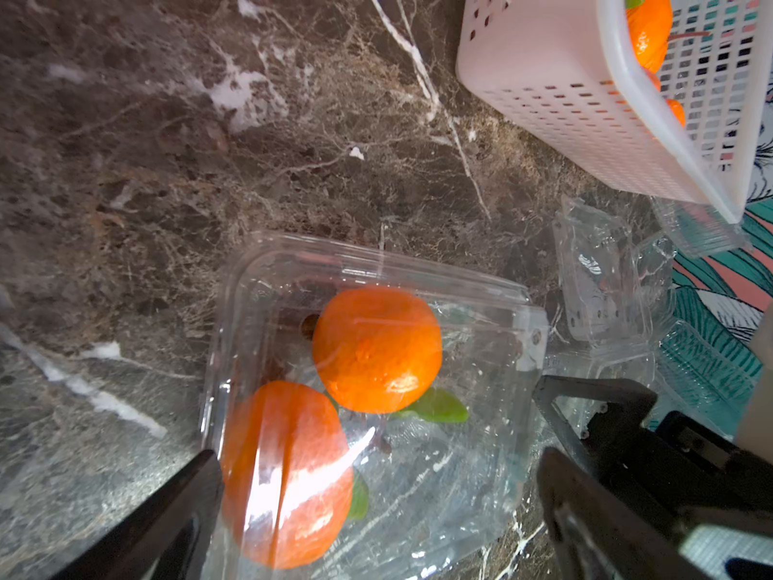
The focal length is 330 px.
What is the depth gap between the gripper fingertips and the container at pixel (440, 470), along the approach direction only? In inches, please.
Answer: Roughly 4.0 inches.
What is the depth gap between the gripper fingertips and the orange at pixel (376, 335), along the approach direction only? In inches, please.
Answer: Roughly 2.2 inches.
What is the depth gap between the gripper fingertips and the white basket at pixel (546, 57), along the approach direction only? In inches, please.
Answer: Roughly 4.8 inches.
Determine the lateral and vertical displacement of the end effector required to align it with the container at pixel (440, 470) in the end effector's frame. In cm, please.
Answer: Right: 5.0 centimeters and down: 15.0 centimeters.
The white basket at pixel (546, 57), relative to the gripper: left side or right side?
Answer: Right.
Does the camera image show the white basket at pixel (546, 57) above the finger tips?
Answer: Yes.
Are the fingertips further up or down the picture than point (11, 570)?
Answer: Up.
